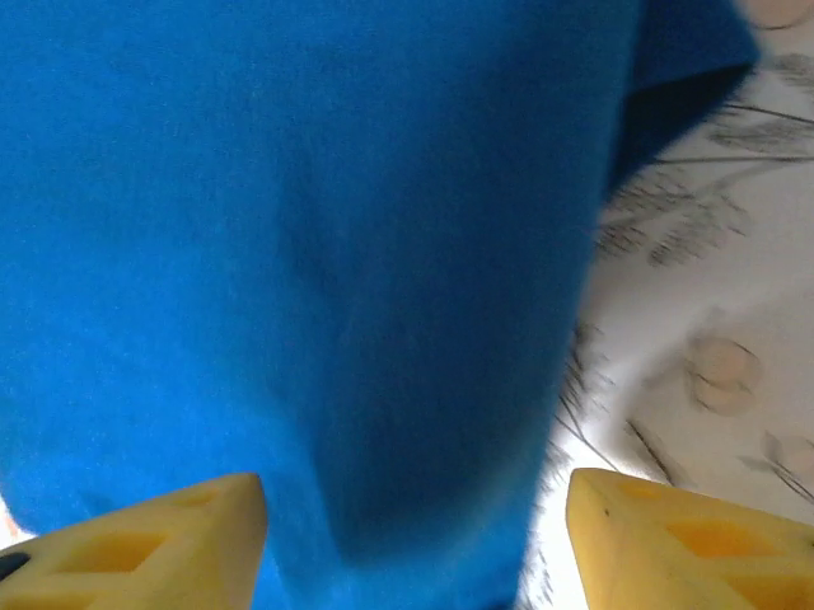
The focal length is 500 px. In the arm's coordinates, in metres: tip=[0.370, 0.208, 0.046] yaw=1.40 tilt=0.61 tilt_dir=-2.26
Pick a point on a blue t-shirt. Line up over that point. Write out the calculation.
Blue t-shirt: at (298, 223)
Going straight down, the gripper lands at: (459, 455)
Gap right in the image ≈ -0.031 m
Gap up in the image ≈ 0.050 m
Image right, in the arm's axes = (cos(yaw), sin(yaw)) = (cos(1.40), sin(1.40)) = (0.170, 0.985)
Image up, in the arm's axes = (-sin(yaw), cos(yaw)) = (-0.985, 0.170)
Move = gap right · image right + gap up · image up = -0.031 · (0.170, 0.985) + 0.050 · (-0.985, 0.170) = (-0.055, -0.022) m
Goal = tip + move = (0.370, 0.208) + (-0.055, -0.022) = (0.315, 0.186) m
Length of the move = √((-0.055)² + (-0.022)²) = 0.059 m
Lined up to begin with (within 0.02 m)? 0.059 ≥ 0.02, so no
